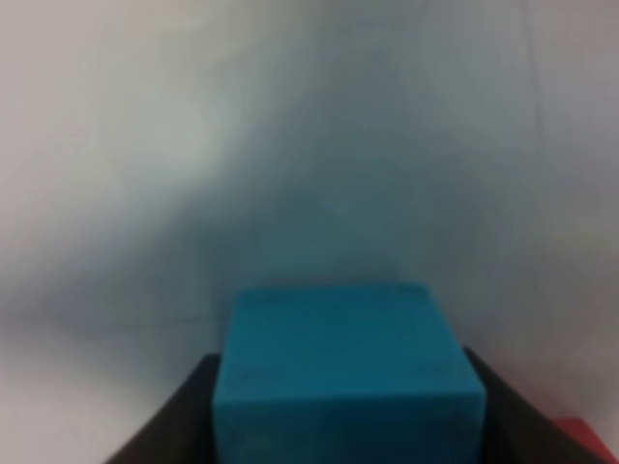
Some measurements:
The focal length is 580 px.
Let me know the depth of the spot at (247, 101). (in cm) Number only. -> 11.6
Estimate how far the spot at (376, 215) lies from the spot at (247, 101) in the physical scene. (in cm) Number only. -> 3.6
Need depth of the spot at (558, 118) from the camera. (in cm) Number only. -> 11.9
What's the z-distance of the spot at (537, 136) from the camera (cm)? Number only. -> 12.0
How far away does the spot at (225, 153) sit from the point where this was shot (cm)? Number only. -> 11.9
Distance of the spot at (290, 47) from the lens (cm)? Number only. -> 11.3
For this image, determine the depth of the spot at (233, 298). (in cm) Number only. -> 13.0
